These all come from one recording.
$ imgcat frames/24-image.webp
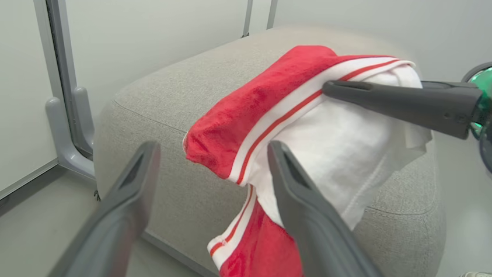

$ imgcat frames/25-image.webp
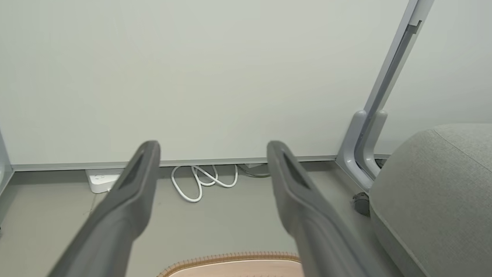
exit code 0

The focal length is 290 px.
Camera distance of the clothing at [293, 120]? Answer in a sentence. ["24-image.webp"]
The clothing at [293, 120] sits about 19.7 centimetres away.
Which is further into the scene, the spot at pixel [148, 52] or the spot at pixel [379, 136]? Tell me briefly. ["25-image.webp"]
Looks like the spot at pixel [379, 136].
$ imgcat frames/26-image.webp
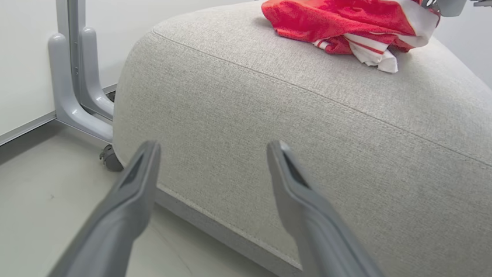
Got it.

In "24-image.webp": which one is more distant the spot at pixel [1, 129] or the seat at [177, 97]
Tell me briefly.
The spot at pixel [1, 129].
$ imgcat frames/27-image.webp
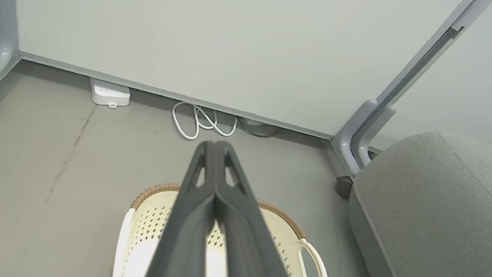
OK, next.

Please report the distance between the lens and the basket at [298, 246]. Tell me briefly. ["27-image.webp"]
Somewhere near 48.5 centimetres.
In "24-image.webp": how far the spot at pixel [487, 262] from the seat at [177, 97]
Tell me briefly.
84.6 centimetres
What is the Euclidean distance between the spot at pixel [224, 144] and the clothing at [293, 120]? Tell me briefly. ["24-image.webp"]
Around 5.1 centimetres, point to point.
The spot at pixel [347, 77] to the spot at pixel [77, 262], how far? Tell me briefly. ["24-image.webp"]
Straight line: 17.5 centimetres.
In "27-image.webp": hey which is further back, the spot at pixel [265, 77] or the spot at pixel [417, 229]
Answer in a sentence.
The spot at pixel [265, 77] lies farther out.
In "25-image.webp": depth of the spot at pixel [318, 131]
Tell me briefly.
About 85.5 centimetres.
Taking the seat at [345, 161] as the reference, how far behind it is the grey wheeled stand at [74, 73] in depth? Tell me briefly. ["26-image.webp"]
About 28.9 centimetres.
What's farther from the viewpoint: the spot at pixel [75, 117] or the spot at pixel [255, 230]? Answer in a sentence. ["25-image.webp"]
The farther one is the spot at pixel [255, 230].
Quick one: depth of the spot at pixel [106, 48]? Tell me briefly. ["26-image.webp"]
64.4 centimetres or so.
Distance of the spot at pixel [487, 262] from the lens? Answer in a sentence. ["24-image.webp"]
The depth is 73.3 centimetres.
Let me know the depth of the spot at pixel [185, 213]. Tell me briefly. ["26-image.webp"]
45.4 centimetres, roughly.
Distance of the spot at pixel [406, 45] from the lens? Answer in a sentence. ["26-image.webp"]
I'd say 36.6 centimetres.
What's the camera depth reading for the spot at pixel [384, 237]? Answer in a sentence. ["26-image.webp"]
That's 31.3 centimetres.
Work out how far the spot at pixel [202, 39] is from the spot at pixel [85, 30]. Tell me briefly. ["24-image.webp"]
About 58.2 centimetres apart.
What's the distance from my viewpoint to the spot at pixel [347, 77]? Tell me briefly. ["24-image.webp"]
18.6 centimetres from the camera.
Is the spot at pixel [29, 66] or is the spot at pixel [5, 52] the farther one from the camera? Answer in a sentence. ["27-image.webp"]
The more distant is the spot at pixel [29, 66].
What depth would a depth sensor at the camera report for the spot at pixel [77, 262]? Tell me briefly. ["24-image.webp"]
About 5.8 centimetres from the camera.
